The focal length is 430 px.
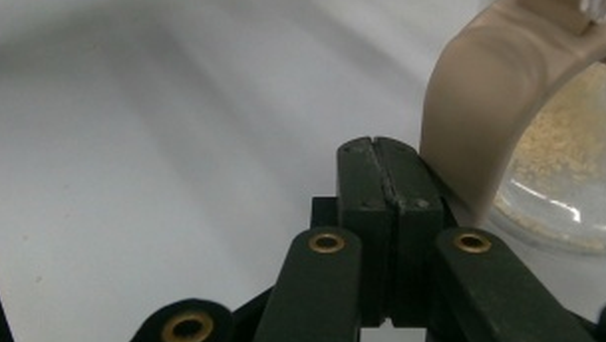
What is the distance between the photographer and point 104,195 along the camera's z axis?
0.580ft

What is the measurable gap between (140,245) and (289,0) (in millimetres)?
135

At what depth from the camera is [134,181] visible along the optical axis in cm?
17.7

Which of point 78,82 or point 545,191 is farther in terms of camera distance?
point 78,82

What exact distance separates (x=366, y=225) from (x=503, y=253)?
22 mm

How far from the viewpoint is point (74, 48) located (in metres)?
0.230

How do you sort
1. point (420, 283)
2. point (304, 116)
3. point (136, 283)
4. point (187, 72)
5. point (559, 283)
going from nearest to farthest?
point (420, 283)
point (559, 283)
point (136, 283)
point (304, 116)
point (187, 72)

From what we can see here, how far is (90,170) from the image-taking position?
0.185 metres

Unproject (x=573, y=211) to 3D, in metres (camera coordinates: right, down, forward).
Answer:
(0.087, 0.013, 0.132)

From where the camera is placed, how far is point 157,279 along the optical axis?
15.3 centimetres

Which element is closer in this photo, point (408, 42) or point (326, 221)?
point (326, 221)

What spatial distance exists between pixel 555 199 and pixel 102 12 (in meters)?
0.240

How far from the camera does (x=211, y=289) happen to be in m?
0.147

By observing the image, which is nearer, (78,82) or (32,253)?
(32,253)

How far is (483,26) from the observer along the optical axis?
75mm

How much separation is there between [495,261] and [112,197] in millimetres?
152

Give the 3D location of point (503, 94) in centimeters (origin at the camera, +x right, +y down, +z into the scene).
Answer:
(3.4, -1.3, 7.1)

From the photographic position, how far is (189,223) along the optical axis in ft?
0.530

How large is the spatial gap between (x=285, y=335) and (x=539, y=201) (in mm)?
117

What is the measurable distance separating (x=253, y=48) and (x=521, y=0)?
0.148 metres

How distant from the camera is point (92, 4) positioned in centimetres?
24.8

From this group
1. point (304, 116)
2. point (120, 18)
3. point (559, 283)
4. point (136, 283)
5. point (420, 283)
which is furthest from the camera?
point (120, 18)

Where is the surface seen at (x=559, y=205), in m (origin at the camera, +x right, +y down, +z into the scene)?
(0.083, 0.011, 0.134)
